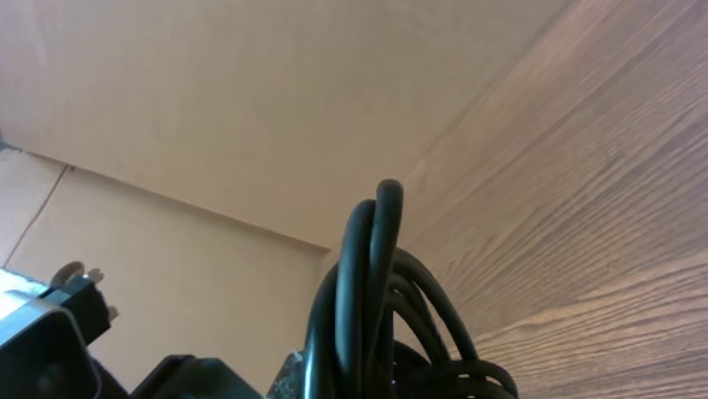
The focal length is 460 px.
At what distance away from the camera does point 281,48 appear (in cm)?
70.2

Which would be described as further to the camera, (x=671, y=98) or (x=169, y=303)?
(x=169, y=303)

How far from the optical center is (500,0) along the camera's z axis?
0.601m

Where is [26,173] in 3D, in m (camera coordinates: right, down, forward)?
(-0.754, -0.059, 1.042)

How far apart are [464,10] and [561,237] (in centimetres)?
33.1

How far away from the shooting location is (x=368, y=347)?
7.7cm

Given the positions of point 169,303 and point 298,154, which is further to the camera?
point 169,303

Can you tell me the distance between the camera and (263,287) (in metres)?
1.134

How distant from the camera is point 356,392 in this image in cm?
7.2

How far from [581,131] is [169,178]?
2.755 feet

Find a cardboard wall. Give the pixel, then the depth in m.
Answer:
(212,85), 0.782 m

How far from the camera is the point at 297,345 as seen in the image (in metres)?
1.097

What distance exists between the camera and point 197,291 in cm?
106.8

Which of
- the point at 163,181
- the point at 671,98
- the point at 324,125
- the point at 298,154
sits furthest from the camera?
the point at 163,181

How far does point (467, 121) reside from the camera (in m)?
0.733

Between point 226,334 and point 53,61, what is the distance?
25.48 inches

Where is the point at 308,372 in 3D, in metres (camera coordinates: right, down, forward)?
(-0.007, 0.027, 0.071)

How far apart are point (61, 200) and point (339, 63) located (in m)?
0.761
